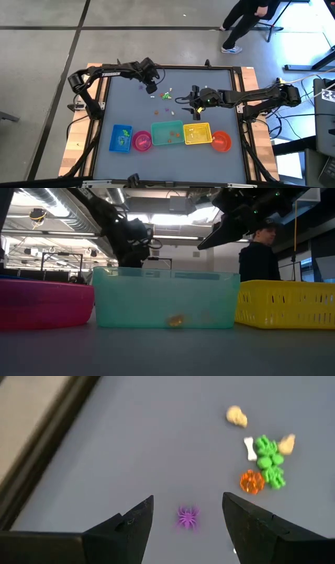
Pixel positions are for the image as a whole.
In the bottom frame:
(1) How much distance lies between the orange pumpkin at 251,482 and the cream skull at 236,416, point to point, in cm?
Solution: about 7.3 cm
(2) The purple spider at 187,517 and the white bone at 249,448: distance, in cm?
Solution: about 10.0 cm
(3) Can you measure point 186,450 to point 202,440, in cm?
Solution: about 2.1 cm
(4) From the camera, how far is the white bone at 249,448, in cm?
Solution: about 18.4 cm
